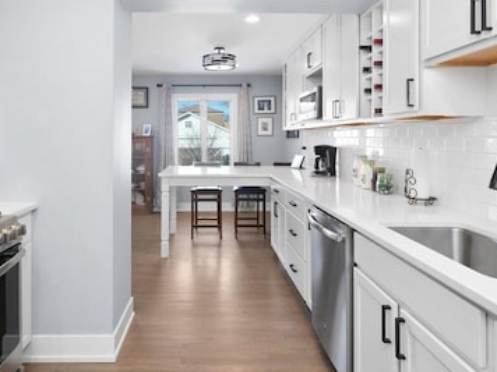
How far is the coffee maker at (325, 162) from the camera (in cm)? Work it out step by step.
Opposite edges: (325, 144), (325, 175)
Physical size ≈ 33.2 cm
Size in pixels = 175 - 144 = 31 px
Focal length ≈ 400 px
Distance from the camera = focal length · physical size / size in pixels = 400 · 33.2 / 31 = 428.4 cm
